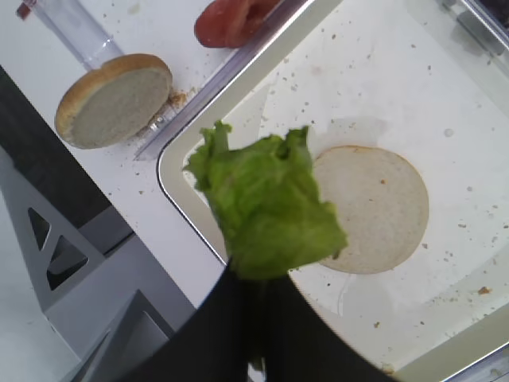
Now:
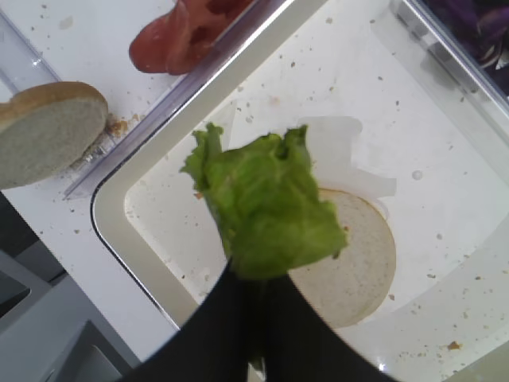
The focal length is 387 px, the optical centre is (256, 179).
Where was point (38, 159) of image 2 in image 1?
[115, 123]
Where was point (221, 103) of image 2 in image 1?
[269, 74]
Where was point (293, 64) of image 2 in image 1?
[333, 37]
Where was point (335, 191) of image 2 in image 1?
[372, 149]
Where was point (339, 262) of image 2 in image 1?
[376, 212]
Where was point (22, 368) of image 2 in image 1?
[82, 328]
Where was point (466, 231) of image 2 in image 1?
[494, 184]
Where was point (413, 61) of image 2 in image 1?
[444, 29]
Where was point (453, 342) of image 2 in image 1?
[483, 287]
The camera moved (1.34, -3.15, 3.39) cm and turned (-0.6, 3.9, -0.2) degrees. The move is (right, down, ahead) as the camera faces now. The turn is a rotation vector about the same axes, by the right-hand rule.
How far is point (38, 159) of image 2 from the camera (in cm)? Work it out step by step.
In image 1: (115, 123)
Lens distortion: small
Corrected for the turn = (115, 123) rotated by (0.6, -3.9, 0.2) degrees = (84, 117)
Parallax in x = 84 - 38 = 46 px
Pixels from centre = 84 - 256 = -172 px
Depth = (focal length · move right - pixels from centre · move ahead) / parallax = (387 · 1.34 - (-172) · 3.39) / 46 = (518.58 - (-583.08)) / 46 = 1101.66 / 46 = 23.9 cm
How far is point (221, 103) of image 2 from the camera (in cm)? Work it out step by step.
In image 1: (269, 74)
Lens distortion: small
Corrected for the turn = (269, 74) rotated by (0.6, -3.9, 0.2) degrees = (243, 70)
Parallax in y = 70 - 103 = -33 px
Pixels from centre = 70 - 179 = -109 px
Depth = (focal length · move down - pixels from centre · move ahead) / parallax = (387 · (-3.15) - (-109) · 3.39) / (-33) = (-1219.05 - (-369.51)) / (-33) = -849.54 / (-33) = 25.7 cm
